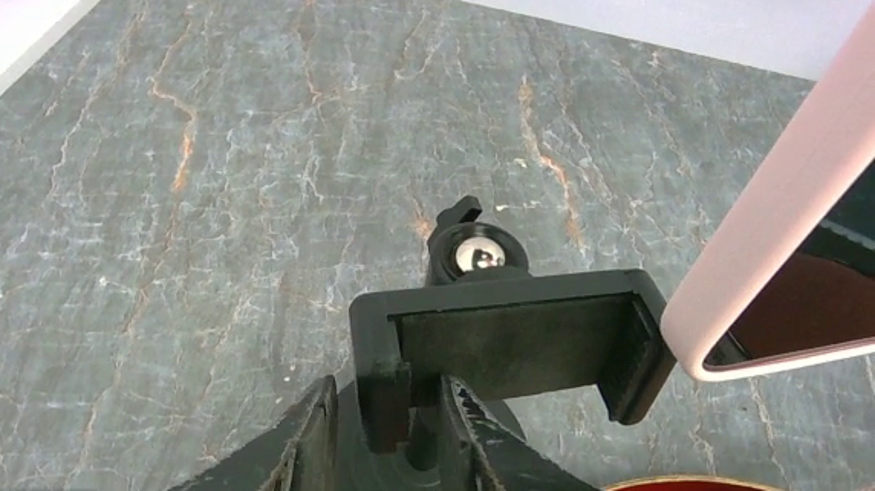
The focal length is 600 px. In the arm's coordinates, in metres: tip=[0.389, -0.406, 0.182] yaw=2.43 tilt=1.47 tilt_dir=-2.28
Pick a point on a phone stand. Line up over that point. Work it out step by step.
Phone stand: at (496, 328)
Spot straight below the gripper: (387, 390)
Error right in the picture ≈ 0.025 m
Error up in the picture ≈ 0.007 m
Picture right, in the arm's axes = (cos(yaw), sin(yaw)) = (cos(2.43), sin(2.43)) = (-0.757, 0.653)
Picture up, in the arm's axes = (-sin(yaw), cos(yaw)) = (-0.653, -0.757)
Move = error right * picture right + error up * picture up = 0.025 * (-0.757, 0.653) + 0.007 * (-0.653, -0.757) = (-0.023, 0.011) m
Goal = tip + move = (0.389, -0.406) + (-0.023, 0.011) = (0.366, -0.395) m
Length of the move = sqrt((-0.023)^2 + 0.011^2) = 0.025 m
Lined up before the move (within 0.02 m)? 0.025 >= 0.02, so no
